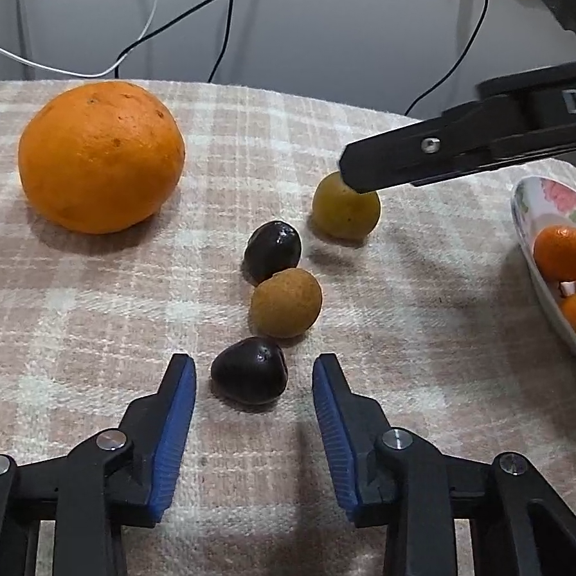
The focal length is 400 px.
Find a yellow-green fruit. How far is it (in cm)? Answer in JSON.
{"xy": [344, 207], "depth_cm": 17.4}
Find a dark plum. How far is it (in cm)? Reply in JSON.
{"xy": [250, 371], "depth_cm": 11.9}
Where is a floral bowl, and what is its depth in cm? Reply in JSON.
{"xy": [528, 209], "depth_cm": 20.5}
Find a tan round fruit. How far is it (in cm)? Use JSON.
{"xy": [285, 303], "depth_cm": 13.8}
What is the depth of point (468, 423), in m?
0.133
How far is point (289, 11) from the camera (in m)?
0.366
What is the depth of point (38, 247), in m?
0.154
